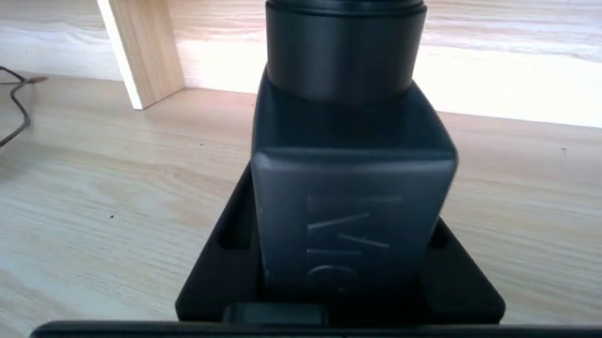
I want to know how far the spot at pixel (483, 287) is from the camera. 2.8 in
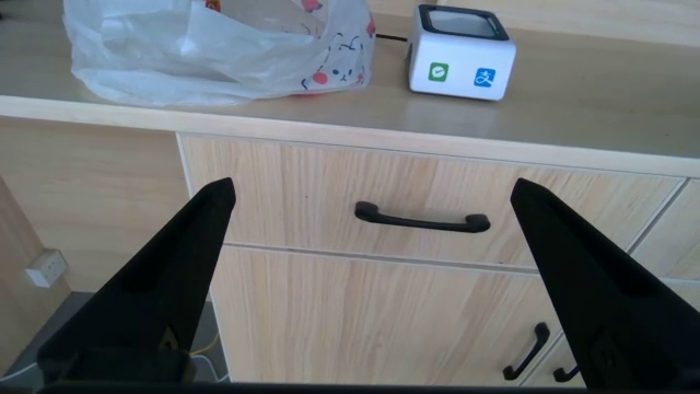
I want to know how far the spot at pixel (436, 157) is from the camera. 12.2 in
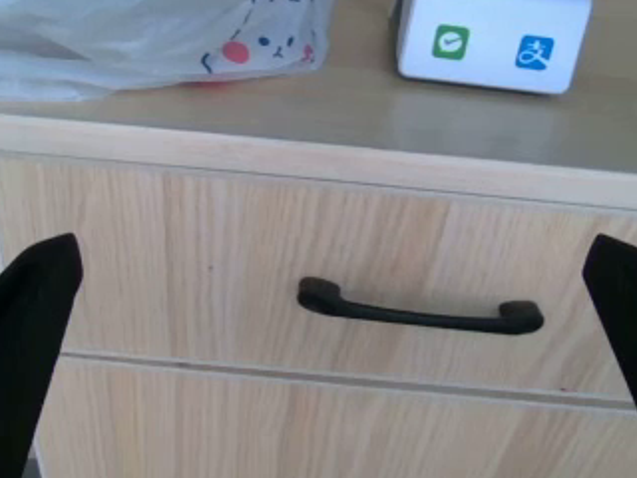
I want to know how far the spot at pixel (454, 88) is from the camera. 14.1 in
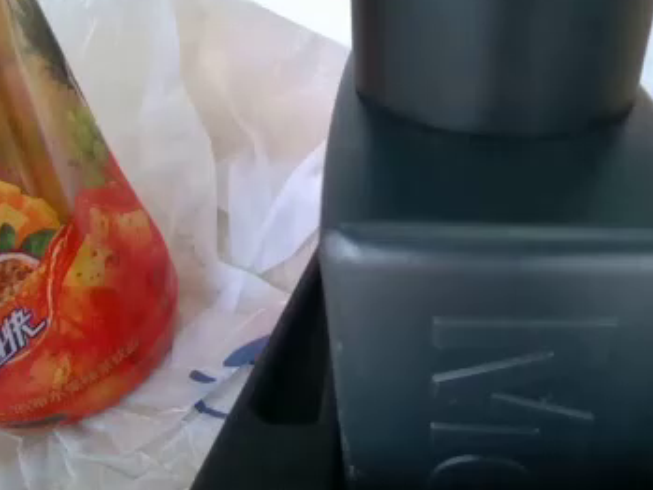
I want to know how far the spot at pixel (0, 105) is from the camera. 4.6 in
